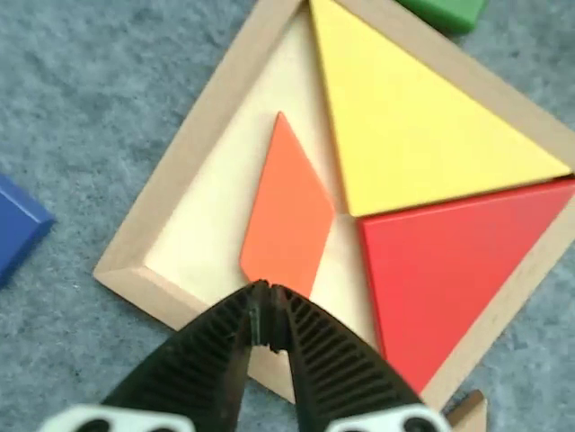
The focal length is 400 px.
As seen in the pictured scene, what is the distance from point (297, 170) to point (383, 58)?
41 mm

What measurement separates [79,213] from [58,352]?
4.9 centimetres

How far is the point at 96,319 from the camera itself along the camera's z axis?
141 mm

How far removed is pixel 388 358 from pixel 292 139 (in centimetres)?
7.6

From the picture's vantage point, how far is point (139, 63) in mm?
129

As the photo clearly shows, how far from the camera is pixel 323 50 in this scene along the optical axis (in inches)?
4.67

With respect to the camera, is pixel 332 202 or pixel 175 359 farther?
pixel 332 202

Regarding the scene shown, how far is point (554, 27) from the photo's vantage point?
0.412 feet

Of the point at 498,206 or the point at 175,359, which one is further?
the point at 498,206

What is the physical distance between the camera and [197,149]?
0.130 metres

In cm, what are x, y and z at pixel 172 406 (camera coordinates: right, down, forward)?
(-2.4, 3.6, 7.7)

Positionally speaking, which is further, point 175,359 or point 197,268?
point 197,268

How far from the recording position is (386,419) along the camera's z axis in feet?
0.237

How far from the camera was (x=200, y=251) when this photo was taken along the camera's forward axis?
0.441 ft

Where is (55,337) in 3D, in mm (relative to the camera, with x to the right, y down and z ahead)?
(-84, 42, 141)

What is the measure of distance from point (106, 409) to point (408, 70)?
112 millimetres

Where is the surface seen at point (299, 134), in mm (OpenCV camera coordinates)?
(1, -26, 129)

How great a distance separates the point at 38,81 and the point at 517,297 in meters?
0.167

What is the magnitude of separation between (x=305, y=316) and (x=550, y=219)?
8.1 centimetres

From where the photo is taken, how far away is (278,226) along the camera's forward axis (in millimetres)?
129

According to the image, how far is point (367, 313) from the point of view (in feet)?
0.446
